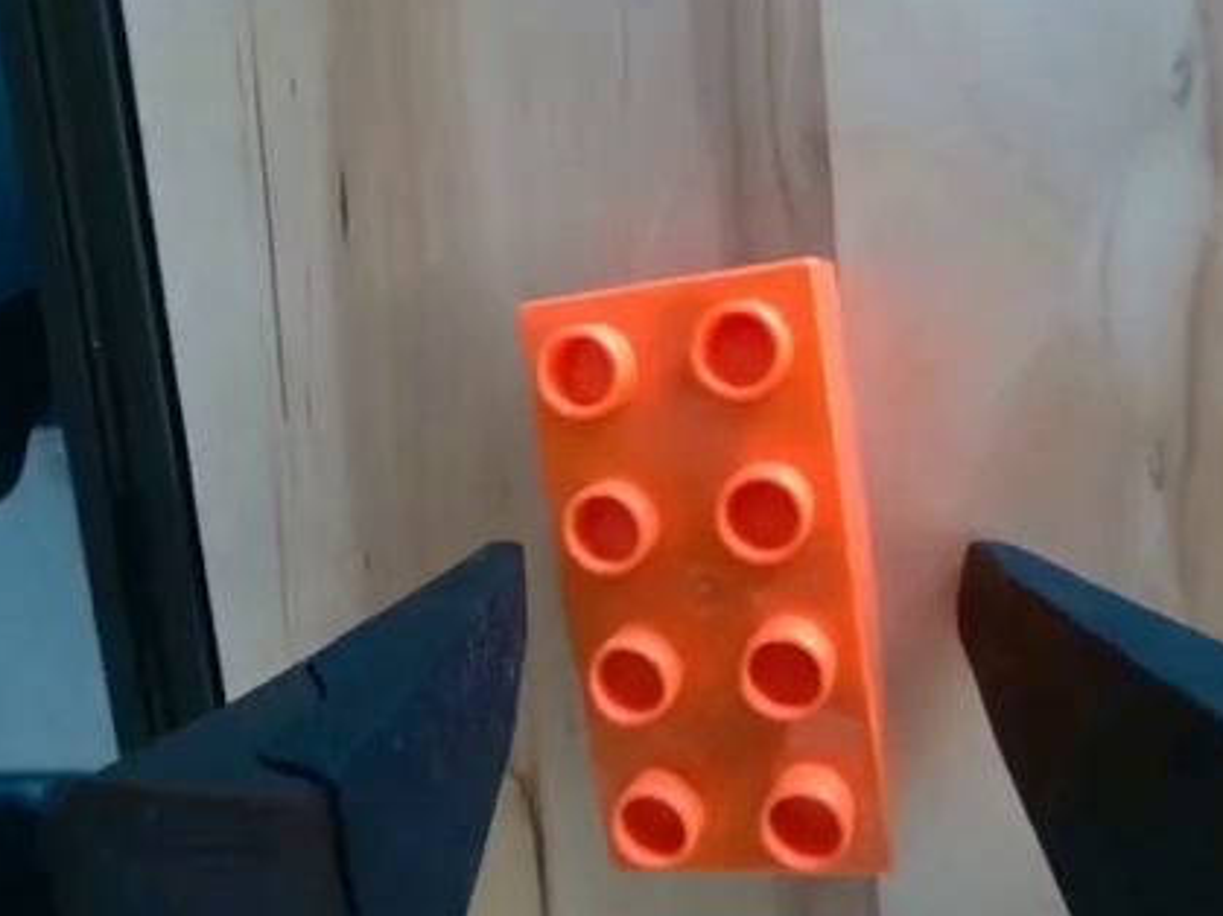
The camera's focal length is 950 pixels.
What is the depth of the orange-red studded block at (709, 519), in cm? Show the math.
Physical size ≈ 5.9 cm
Edges: (674, 281), (761, 870)
Apparent size = √((761 - 674)² + (870 - 281)²) = 595 px
Distance = focal length × physical size / apparent size = 950 × 5.9 / 595 = 9.4 cm
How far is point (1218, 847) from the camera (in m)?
0.065
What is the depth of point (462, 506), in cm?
11.9
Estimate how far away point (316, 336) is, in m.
0.120
